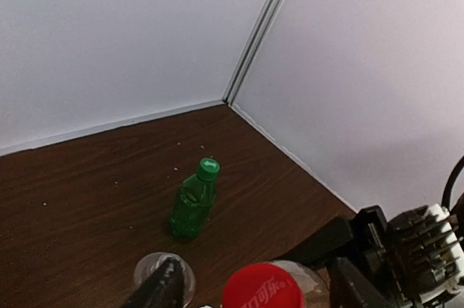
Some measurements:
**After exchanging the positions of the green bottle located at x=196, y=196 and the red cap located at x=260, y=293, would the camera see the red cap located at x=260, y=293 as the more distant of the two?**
yes

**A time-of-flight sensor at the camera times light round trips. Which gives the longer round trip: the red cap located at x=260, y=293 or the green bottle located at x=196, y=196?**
the green bottle

